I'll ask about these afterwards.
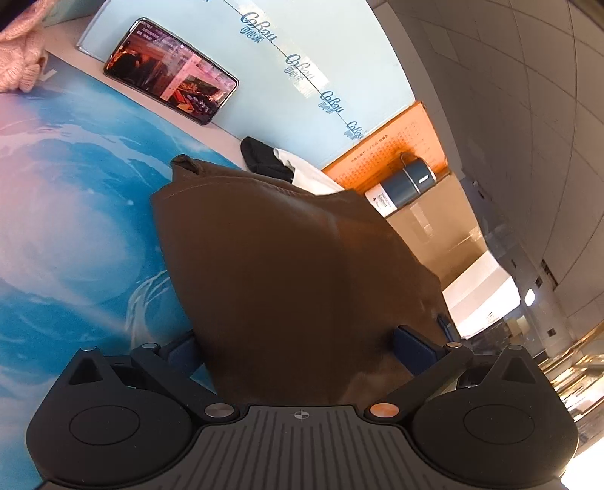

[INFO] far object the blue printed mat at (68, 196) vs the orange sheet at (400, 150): orange sheet
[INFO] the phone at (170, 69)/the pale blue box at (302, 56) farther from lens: pale blue box
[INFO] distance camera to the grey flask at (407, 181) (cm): 52
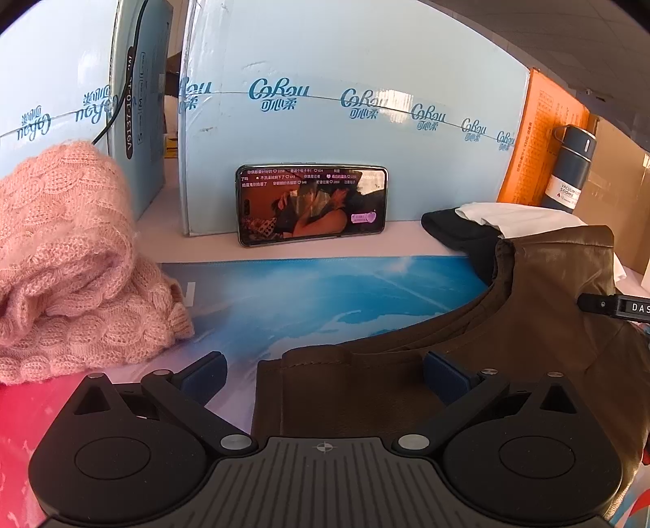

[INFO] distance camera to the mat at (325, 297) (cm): 23
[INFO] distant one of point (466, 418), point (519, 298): point (519, 298)
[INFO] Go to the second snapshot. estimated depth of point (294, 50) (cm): 21
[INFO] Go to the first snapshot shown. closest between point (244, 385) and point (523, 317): point (244, 385)
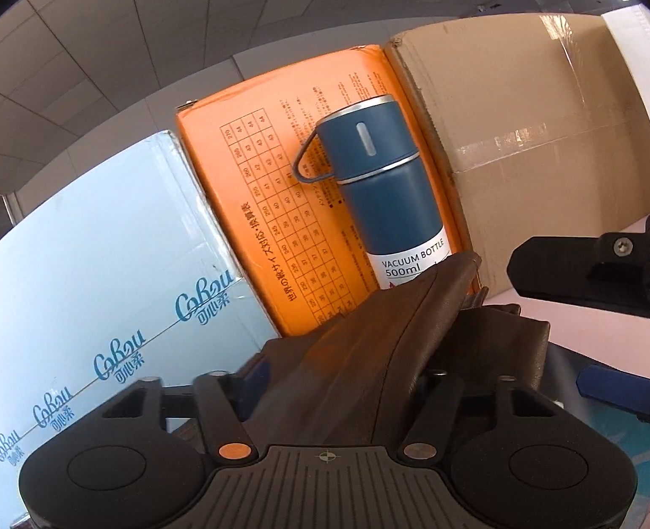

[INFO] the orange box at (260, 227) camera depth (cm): 25
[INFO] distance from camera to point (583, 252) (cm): 6
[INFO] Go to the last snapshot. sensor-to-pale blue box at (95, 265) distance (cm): 19
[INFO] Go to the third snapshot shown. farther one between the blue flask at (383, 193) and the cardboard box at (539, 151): cardboard box
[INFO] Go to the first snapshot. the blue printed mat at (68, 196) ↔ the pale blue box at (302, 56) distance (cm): 33
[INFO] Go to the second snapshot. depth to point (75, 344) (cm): 13
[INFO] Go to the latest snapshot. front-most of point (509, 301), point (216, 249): point (216, 249)
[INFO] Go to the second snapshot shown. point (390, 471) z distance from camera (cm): 5
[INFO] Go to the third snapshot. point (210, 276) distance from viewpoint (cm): 24
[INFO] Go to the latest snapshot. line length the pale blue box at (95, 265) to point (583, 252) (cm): 27
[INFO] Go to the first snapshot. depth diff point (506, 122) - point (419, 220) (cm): 186
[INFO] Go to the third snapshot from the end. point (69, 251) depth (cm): 11
